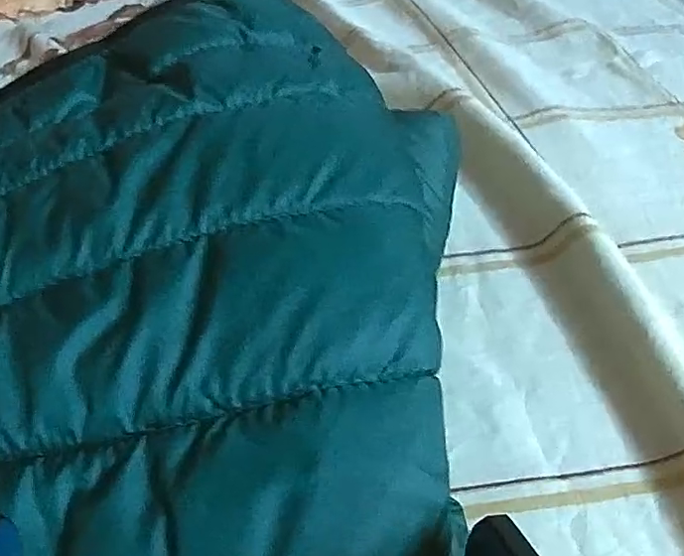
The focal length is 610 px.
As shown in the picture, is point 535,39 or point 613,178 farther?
point 535,39

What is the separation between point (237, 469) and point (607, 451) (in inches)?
4.78

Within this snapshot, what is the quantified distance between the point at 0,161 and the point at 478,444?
176 mm

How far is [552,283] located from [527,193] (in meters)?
0.04

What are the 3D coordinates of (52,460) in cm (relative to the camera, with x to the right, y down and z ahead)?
(-6.3, 3.9, 11.9)

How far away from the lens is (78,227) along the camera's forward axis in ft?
0.47

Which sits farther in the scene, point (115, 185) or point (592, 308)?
point (592, 308)

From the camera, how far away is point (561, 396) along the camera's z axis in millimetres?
190

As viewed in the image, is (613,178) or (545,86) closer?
(613,178)

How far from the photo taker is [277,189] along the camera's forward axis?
0.15m

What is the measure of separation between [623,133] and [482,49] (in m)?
0.10

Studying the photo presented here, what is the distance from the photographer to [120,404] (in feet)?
0.40

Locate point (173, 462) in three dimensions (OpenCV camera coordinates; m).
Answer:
(-0.034, 0.037, 0.117)

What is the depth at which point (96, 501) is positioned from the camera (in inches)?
4.45

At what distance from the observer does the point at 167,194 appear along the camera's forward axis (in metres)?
0.15

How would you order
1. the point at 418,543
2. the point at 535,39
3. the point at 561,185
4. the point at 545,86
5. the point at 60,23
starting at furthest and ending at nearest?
the point at 60,23, the point at 535,39, the point at 545,86, the point at 561,185, the point at 418,543

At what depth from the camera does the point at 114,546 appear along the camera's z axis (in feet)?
0.36

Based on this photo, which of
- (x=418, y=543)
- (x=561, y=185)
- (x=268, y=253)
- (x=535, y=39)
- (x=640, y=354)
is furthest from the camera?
(x=535, y=39)

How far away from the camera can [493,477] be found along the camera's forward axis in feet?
0.57

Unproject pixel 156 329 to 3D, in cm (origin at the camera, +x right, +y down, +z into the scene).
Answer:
(-4.0, 1.1, 12.8)

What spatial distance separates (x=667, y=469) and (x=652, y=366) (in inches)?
1.33

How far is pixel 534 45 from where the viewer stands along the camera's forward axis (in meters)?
0.35

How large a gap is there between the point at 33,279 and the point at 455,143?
0.16 m
